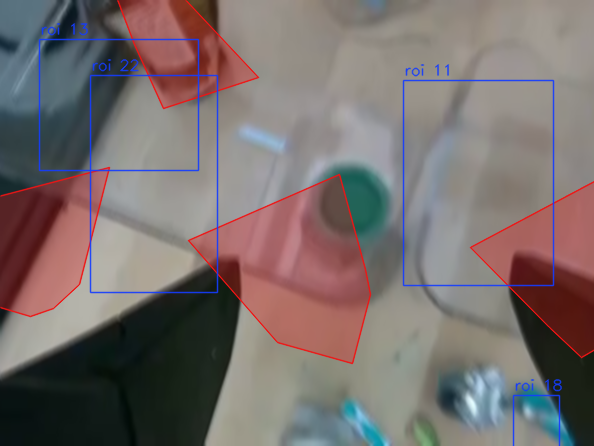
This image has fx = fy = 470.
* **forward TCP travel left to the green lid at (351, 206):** 131 mm
